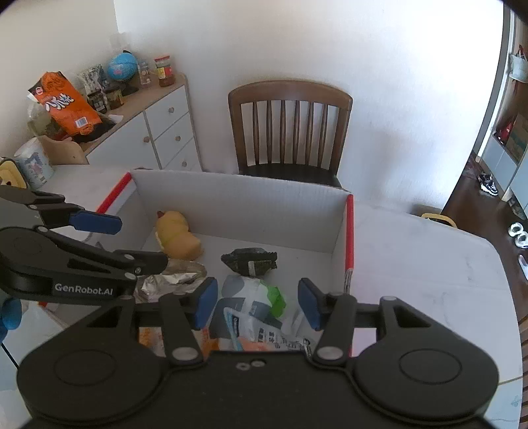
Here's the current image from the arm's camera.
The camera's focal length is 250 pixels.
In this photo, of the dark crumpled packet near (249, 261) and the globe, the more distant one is the globe.
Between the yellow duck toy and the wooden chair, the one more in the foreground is the yellow duck toy.
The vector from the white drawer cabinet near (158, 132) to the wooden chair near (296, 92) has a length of 52.4 cm.
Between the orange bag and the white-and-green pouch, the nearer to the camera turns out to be the white-and-green pouch.
